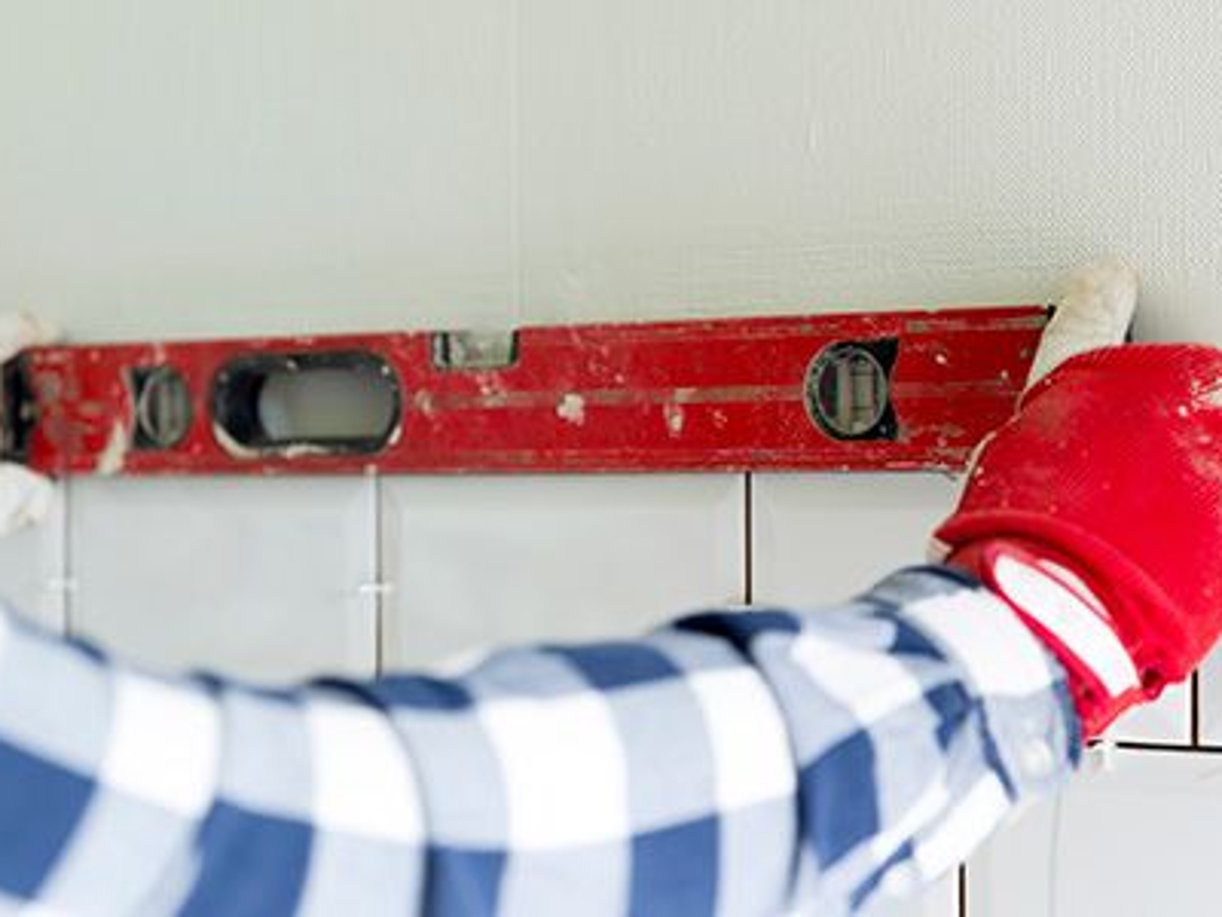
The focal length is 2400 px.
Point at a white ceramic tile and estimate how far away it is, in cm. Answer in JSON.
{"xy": [875, 545], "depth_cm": 105.0}
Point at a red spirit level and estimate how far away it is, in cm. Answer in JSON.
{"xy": [533, 398], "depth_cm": 110.7}
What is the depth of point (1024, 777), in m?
0.805
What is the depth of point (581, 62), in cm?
111.5
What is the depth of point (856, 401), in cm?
105.4
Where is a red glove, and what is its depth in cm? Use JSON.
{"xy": [1119, 515], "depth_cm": 89.7}
